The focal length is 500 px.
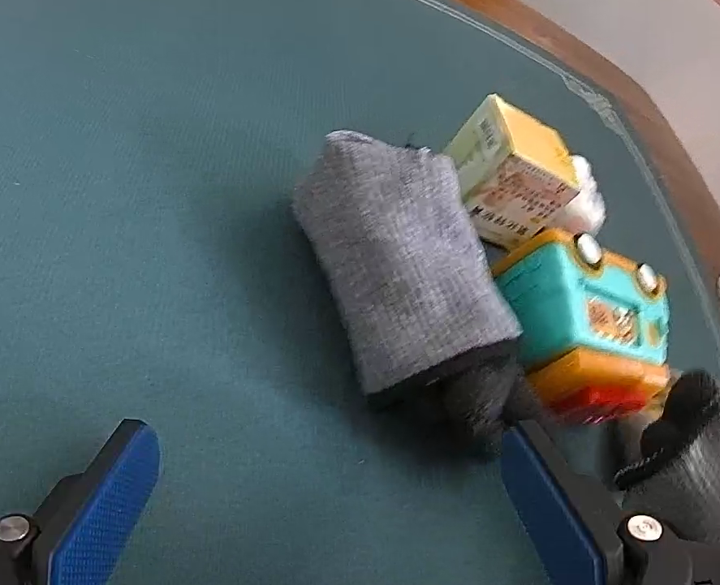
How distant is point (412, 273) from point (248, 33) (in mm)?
191

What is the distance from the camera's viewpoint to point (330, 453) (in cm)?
15.4

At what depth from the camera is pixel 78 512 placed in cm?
7.3

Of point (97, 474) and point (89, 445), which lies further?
point (89, 445)

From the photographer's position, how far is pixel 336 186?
162 millimetres

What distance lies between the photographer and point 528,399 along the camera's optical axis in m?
0.16

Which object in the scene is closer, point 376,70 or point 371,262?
point 371,262

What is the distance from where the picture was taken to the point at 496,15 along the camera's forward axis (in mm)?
493

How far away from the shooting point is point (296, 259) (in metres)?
0.19

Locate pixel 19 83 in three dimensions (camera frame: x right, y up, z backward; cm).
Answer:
(-14.7, 9.2, -16.6)

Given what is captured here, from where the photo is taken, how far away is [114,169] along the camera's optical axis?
0.17 meters

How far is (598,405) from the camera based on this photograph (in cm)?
17.5

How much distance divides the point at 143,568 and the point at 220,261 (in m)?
0.10

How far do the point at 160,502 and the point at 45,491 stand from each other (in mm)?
33

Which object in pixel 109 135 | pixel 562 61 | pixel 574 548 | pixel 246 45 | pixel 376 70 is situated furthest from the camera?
pixel 562 61

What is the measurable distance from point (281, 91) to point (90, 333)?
15.8 cm

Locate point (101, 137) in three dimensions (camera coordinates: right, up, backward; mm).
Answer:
(-102, 62, -173)

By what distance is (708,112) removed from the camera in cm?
61.7

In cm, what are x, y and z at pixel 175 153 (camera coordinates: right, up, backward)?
(-7.4, 5.6, -18.6)

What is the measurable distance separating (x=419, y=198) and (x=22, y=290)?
0.434 feet

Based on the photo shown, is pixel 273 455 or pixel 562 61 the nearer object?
pixel 273 455

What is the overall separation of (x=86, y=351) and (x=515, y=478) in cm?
12.4

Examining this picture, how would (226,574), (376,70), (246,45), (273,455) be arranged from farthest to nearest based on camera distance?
(376,70) → (246,45) → (273,455) → (226,574)
